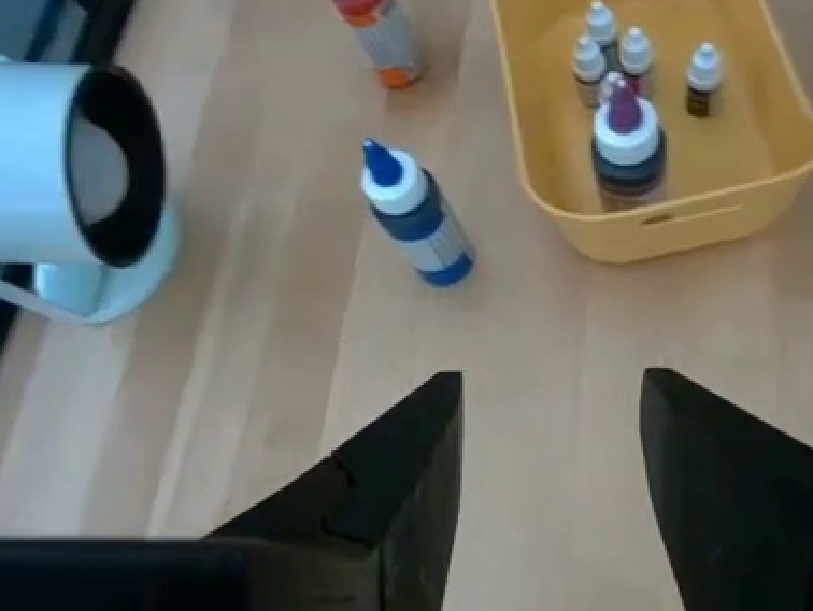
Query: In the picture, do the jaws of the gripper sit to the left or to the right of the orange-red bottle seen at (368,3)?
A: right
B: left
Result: A
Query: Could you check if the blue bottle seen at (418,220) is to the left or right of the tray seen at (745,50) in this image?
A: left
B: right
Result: A
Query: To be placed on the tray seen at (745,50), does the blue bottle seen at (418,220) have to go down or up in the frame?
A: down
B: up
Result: B
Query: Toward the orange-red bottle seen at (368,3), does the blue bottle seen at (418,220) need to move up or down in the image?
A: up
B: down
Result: A
